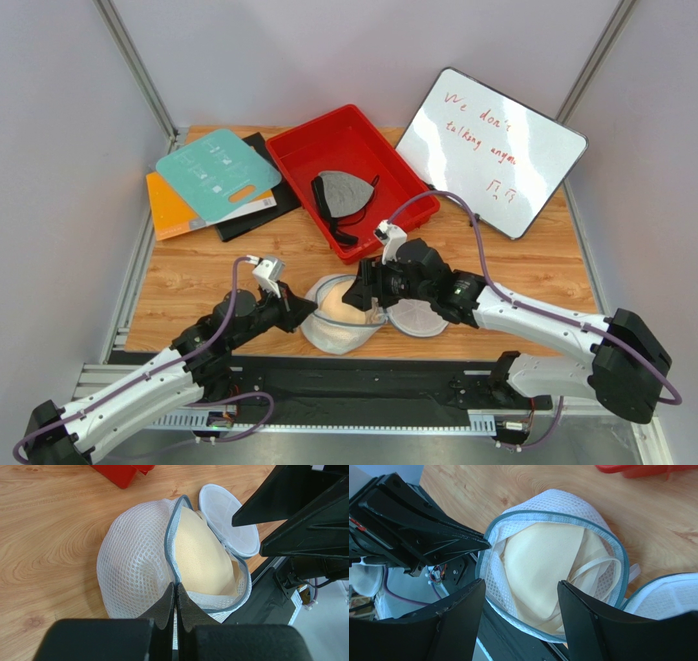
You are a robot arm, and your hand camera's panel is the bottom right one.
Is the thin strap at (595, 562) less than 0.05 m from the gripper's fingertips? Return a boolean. false
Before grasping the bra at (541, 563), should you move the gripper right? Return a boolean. true
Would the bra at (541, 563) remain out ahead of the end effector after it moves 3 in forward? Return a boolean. false
